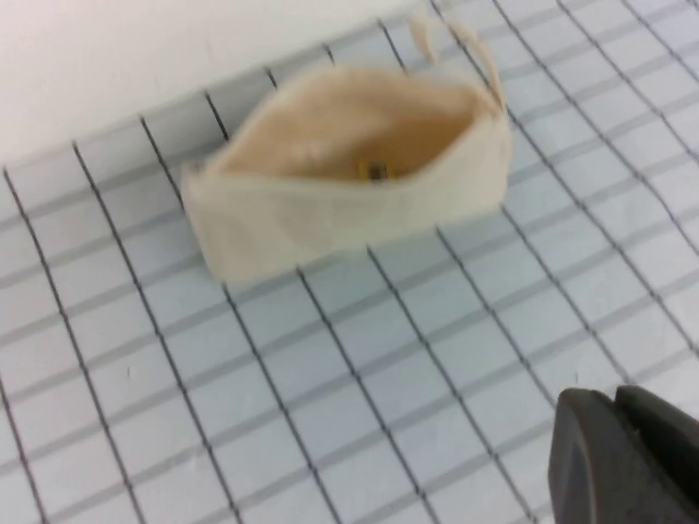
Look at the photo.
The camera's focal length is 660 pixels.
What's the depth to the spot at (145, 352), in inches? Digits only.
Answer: 16.6
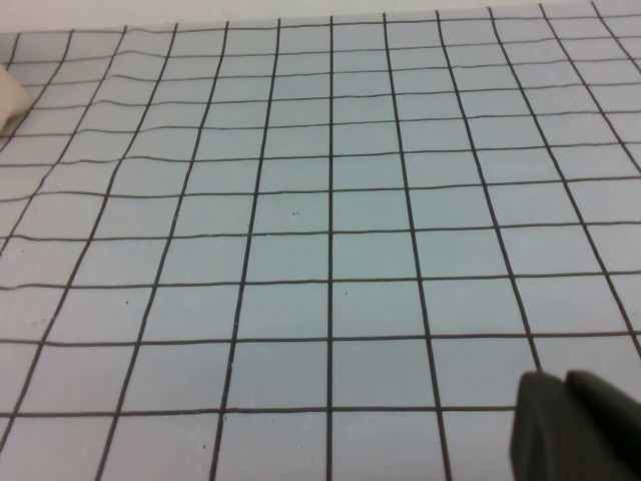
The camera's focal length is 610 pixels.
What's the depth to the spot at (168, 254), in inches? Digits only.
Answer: 17.6
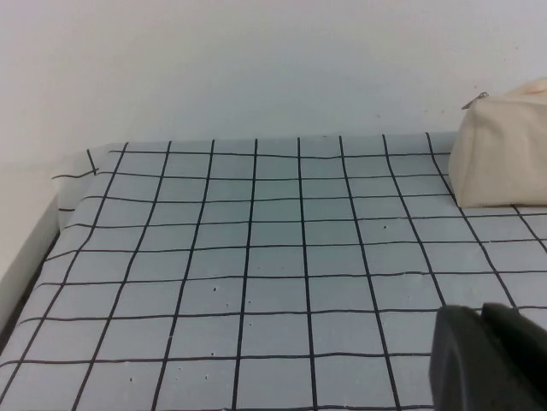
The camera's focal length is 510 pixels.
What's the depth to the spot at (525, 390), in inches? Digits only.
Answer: 3.1
